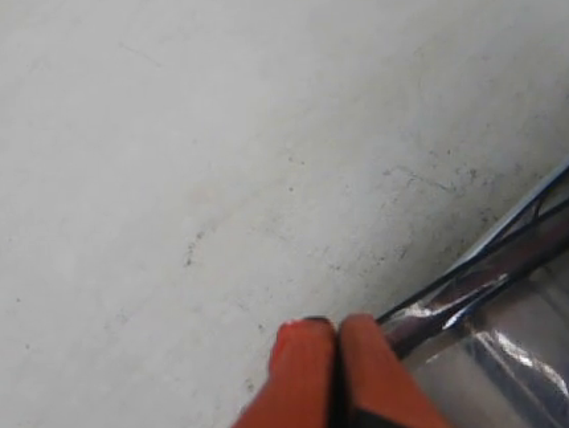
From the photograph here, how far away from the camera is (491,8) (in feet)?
0.893

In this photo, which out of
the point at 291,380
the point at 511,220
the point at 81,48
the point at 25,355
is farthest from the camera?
the point at 81,48

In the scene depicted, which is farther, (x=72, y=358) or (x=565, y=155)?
(x=565, y=155)

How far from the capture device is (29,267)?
227 mm

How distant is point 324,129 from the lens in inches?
9.85

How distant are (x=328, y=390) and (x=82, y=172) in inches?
6.61

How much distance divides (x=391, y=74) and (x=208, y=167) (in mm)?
83

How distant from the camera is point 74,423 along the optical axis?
218 millimetres

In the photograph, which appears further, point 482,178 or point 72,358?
point 482,178

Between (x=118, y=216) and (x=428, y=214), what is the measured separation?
0.374 ft

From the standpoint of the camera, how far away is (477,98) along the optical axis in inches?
10.29

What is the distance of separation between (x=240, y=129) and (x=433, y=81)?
3.22 inches

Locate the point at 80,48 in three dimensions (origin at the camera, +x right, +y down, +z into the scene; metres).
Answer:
(-0.075, -0.061, 0.246)

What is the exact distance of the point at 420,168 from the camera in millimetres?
251

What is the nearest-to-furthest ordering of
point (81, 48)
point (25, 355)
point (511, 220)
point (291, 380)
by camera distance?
point (291, 380)
point (511, 220)
point (25, 355)
point (81, 48)

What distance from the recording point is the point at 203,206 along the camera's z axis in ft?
0.781

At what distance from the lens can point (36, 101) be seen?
0.786 feet

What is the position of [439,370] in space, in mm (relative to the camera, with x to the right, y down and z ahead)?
(55, 55, 231)

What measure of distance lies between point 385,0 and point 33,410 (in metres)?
0.200

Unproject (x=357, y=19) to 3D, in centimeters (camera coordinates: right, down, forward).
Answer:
(3.0, -8.0, 26.3)

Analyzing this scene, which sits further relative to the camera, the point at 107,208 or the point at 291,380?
the point at 107,208

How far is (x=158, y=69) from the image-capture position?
0.248 m

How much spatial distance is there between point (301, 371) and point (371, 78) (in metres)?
0.183
